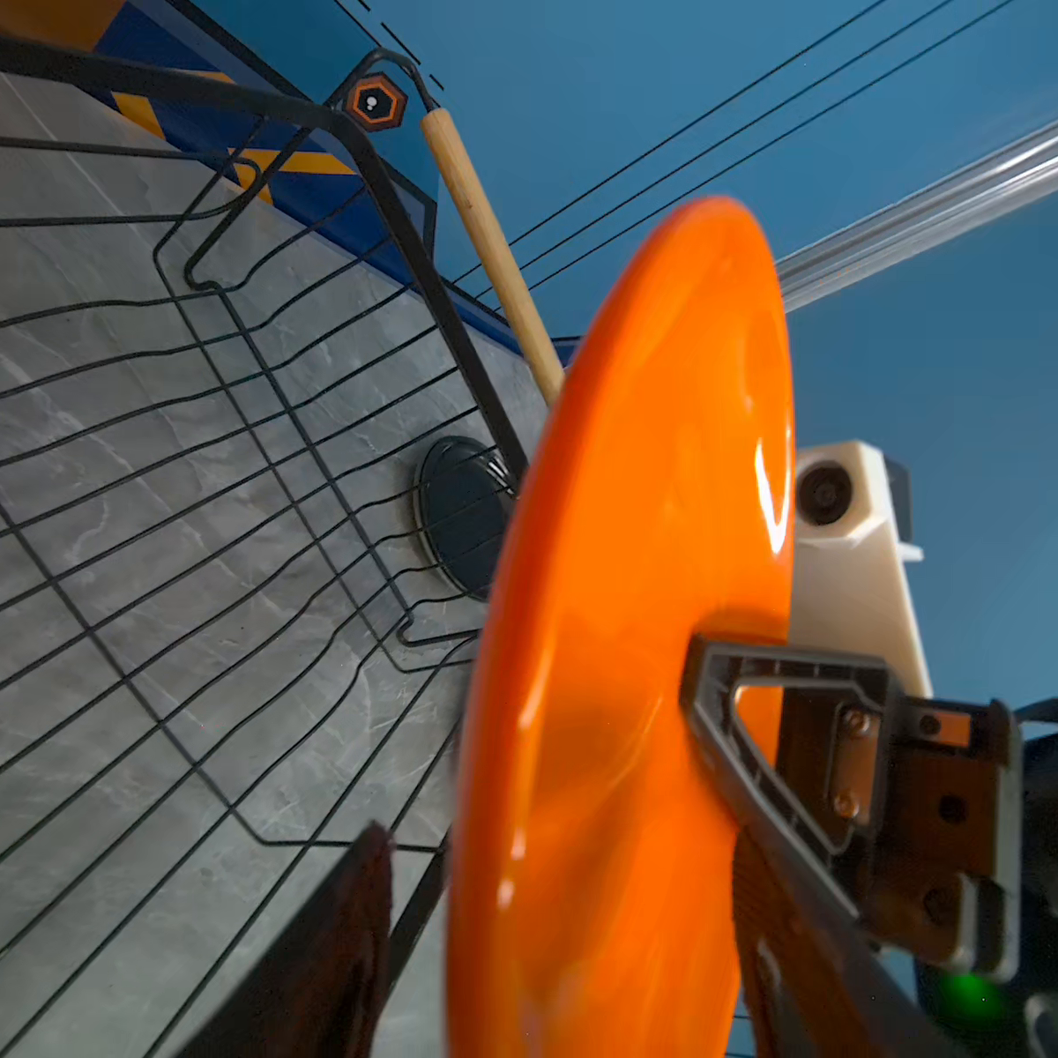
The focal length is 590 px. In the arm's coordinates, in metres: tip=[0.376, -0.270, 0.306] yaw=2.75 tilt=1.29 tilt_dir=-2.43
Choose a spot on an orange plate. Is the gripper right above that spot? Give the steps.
Orange plate: at (561, 901)
Where the gripper would land: (560, 862)
Gap right in the picture ~ 0.000 m
Gap up in the picture ~ -0.005 m
Picture right, in the arm's axes = (cos(yaw), sin(yaw)) = (cos(2.75), sin(2.75)) = (-0.924, 0.382)
Picture up, in the arm's axes = (-sin(yaw), cos(yaw)) = (-0.382, -0.924)
Move = gap right * picture right + gap up * picture up = 0.000 * (-0.924, 0.382) + (-0.005) * (-0.382, -0.924) = (0.002, 0.005) m
New position = tip + move = (0.376, -0.270) + (0.002, 0.005) = (0.378, -0.265) m
Distance to move = sqrt(0.002**2 + 0.005**2) = 0.005 m
Lined up (within 0.02 m)? 0.005 < 0.02, so yes
